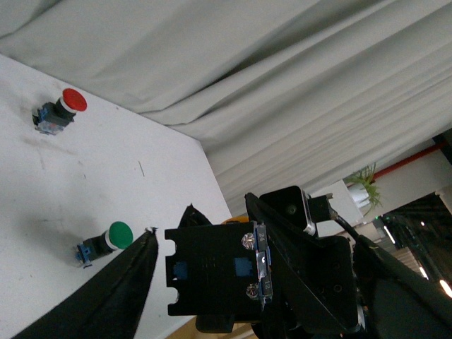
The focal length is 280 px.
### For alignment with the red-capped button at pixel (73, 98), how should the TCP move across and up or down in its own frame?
231 mm left; 39 mm down.

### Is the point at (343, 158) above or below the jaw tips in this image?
Above.

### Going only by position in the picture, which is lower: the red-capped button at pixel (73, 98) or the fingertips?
The fingertips.

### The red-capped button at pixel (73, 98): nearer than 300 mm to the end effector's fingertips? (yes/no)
No.

